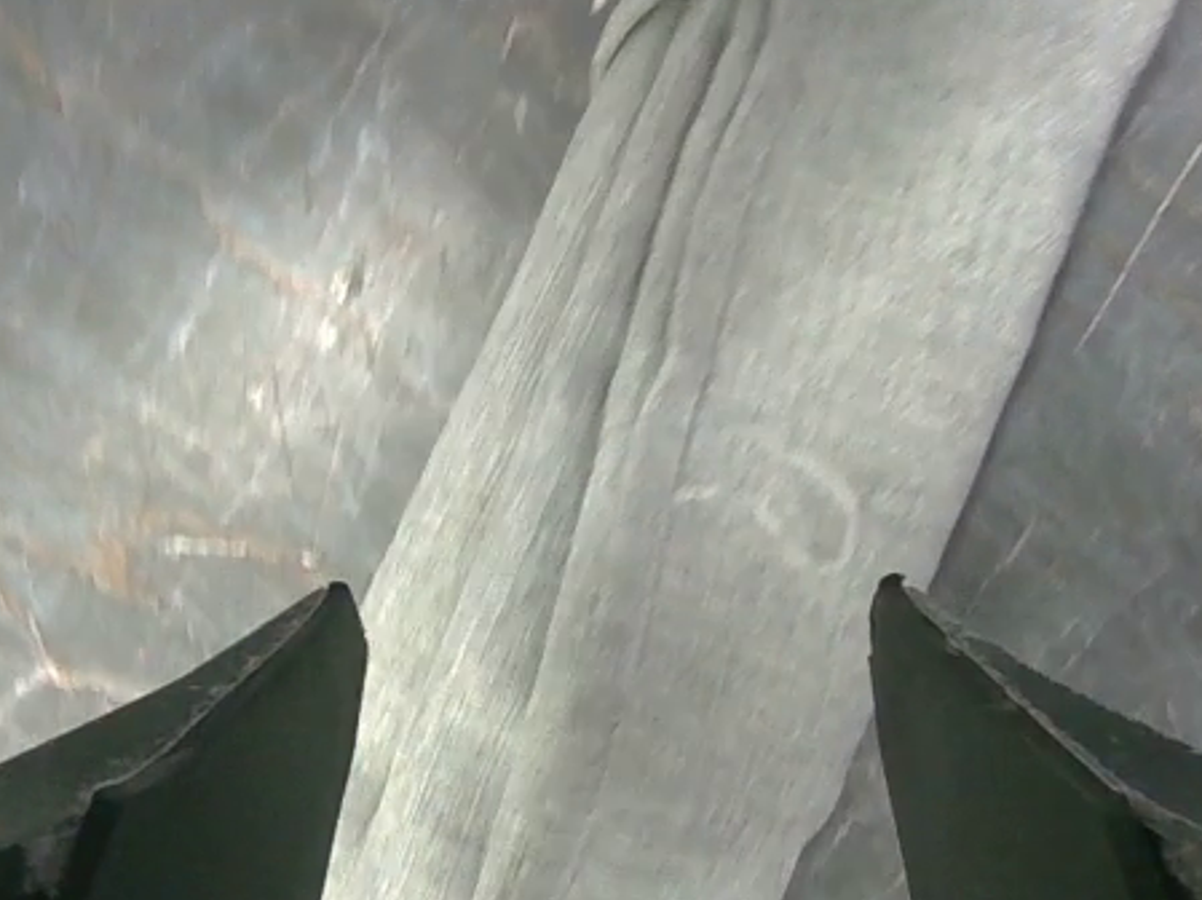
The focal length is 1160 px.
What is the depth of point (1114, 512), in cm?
22.0
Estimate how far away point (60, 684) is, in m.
0.24
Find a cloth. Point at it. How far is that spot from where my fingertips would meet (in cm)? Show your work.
Where the fingertips would meet: at (613, 611), depth ≈ 15.0 cm
Cloth: at (879, 36), depth ≈ 21.6 cm
Ahead = object depth − fingertip depth = 21.6 − 15.0 = 6.6 cm
Right of the fingertips ≈ 4.9 cm
Down from the fingertips ≈ -10.0 cm
Straight-line distance = √(ahead² + right² + down²) = √(6.6² + 4.9² + (-10.0)²) = 12.9 cm
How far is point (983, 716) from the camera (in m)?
0.10
